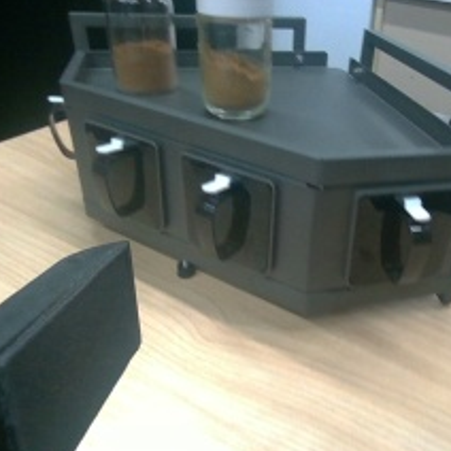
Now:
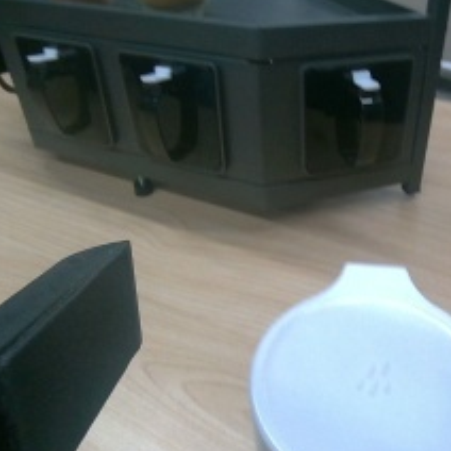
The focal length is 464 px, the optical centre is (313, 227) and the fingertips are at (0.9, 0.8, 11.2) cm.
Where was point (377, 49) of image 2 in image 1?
[430, 179]
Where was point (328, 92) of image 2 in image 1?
[378, 212]
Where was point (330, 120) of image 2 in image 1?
[376, 235]
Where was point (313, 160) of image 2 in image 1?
[357, 274]
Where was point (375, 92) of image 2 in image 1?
[425, 223]
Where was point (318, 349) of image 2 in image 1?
out of view
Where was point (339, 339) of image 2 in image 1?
out of view
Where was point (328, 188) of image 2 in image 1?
[367, 296]
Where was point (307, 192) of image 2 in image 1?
[347, 299]
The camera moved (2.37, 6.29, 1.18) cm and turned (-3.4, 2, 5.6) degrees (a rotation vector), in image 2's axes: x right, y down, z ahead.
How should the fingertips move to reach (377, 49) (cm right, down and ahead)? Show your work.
In image 1: (430, 179)
Lens distortion: small
With the camera's turn undone = (430, 179) rotated by (3.4, -2, -5.6) degrees = (407, 141)
Shift in y = 141 − 49 = 92 px
Pixels from centre = 141 − 227 = -86 px
Depth = (focal length × move down − pixels from centre × move ahead) ÷ shift = (464 × 6.29 − (-86) × 1.18) ÷ 92 = (2918.56 − (-101.48)) ÷ 92 = 3020.04 ÷ 92 = 32.8 cm
Right of the camera = (x − centre x) × depth ÷ focal length = (377 − 313) × 32.8 ÷ 464 = 4.5 cm
Down from the camera = (y − centre y) × depth ÷ focal length = (49 − 227) × 32.8 ÷ 464 = -12.6 cm
Offset = (right, down, depth) − fingertips = (4.5, -12.6, 32.8) − (0.9, 0.8, 11.2) = (3.6, -13.4, 21.6) cm
Between the fingers? no
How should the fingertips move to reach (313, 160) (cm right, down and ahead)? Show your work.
In image 1: (357, 274)
Lens distortion: small
With the camera's turn undone = (357, 274) rotated by (3.4, -2, -5.6) degrees = (344, 243)
Shift in y = 243 − 160 = 83 px
Pixels from centre = 243 − 227 = 16 px
Depth = (focal length × move down − pixels from centre × move ahead) ÷ shift = (464 × 6.29 − 16 × 1.18) ÷ 83 = (2918.56 − 18.88) ÷ 83 = 2899.68 ÷ 83 = 34.9 cm
Right of the camera = (x − centre x) × depth ÷ focal length = (313 − 313) × 34.9 ÷ 464 = 0.0 cm
Down from the camera = (y − centre y) × depth ÷ focal length = (160 − 227) × 34.9 ÷ 464 = -5.0 cm
Offset = (right, down, depth) − fingertips = (0.0, -5.0, 34.9) − (0.9, 0.8, 11.2) = (-0.9, -5.8, 23.7) cm
Between the fingers? no
